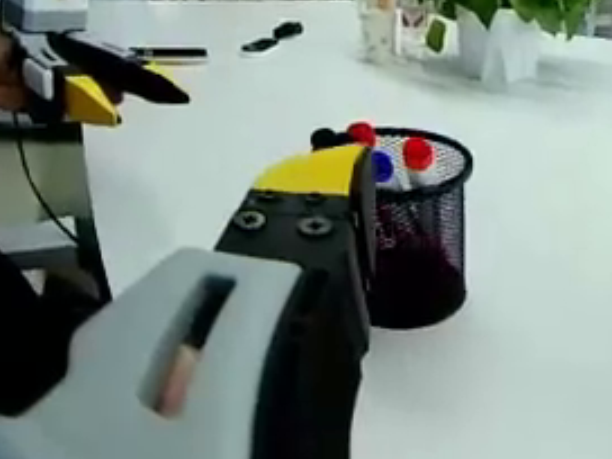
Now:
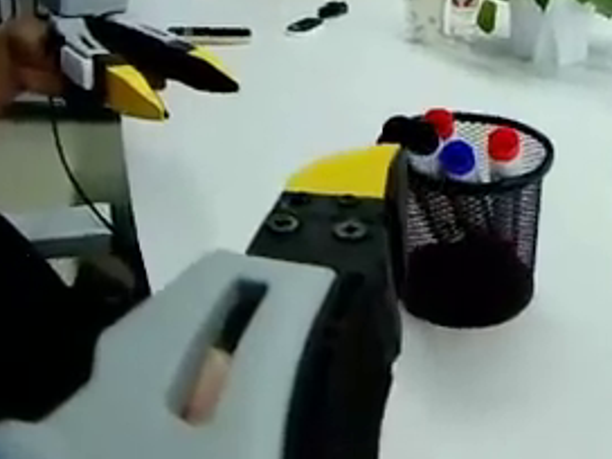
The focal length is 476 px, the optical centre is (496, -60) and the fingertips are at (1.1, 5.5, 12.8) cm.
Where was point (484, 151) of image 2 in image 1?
[401, 161]
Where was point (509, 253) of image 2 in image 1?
[440, 258]
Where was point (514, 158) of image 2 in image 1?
[427, 168]
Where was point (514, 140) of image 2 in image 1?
[426, 151]
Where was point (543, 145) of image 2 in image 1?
[463, 157]
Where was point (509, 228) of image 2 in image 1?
[436, 235]
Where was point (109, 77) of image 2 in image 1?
[68, 87]
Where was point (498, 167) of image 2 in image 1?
[414, 176]
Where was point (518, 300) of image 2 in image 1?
[452, 302]
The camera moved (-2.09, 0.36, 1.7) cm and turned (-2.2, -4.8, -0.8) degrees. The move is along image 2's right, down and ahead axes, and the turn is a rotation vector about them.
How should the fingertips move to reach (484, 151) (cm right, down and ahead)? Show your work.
Same point in image 1: (401, 161)
Lens distortion: too large to triangulate
Depth ≈ 19.4 cm
Right of the camera ≈ -0.5 cm
Down from the camera ≈ 9.3 cm
From the fingertips = (right, down, depth) - fingertips = (-0.5, 9.3, 19.4) - (1.1, 5.5, 12.8) = (-1.6, 3.8, 6.6) cm
Between the fingers? no
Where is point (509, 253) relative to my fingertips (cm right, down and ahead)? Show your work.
Same point in image 1: (440, 258)
Lens distortion: too large to triangulate
Depth ≈ 19.5 cm
Right of the camera ≈ 0.6 cm
Down from the camera ≈ 15.2 cm
From the fingertips = (right, down, depth) - fingertips = (0.6, 15.2, 19.5) - (1.1, 5.5, 12.8) = (-0.5, 9.7, 6.7) cm
Between the fingers? no
